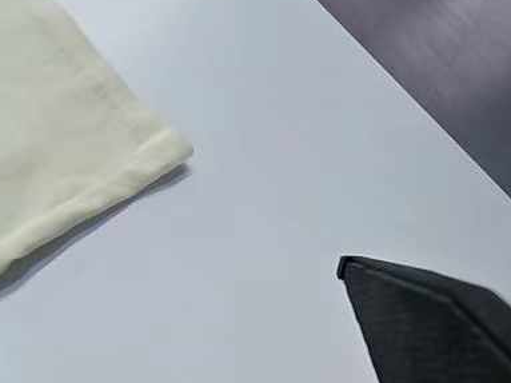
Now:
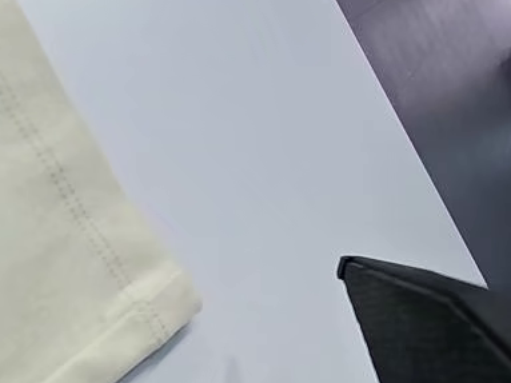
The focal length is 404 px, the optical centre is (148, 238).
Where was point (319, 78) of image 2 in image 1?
[313, 58]
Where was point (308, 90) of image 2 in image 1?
[306, 66]
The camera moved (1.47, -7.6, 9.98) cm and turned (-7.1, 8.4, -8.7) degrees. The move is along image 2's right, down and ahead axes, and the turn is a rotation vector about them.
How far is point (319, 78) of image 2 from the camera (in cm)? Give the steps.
Same point in image 1: (313, 58)
Lens distortion: small
With the camera's turn undone = (313, 58) rotated by (7.1, -8.4, 8.7) degrees = (284, 30)
Shift in y = 30 - 78 = -48 px
Pixels from centre = 30 - 238 = -208 px
Depth = (focal length * move down - pixels from centre * move ahead) / shift = (404 * (-7.6) - (-208) * 9.98) / (-48) = (-3070.4 - (-2075.84)) / (-48) = -994.56 / (-48) = 20.7 cm
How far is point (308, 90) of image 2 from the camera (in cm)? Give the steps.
Same point in image 1: (306, 66)
Lens distortion: small
With the camera's turn undone = (306, 66) rotated by (7.1, -8.4, 8.7) degrees = (276, 36)
Shift in y = 36 - 90 = -54 px
Pixels from centre = 36 - 238 = -202 px
Depth = (focal length * move down - pixels from centre * move ahead) / shift = (404 * (-7.6) - (-202) * 9.98) / (-54) = (-3070.4 - (-2015.96)) / (-54) = -1054.44 / (-54) = 19.5 cm
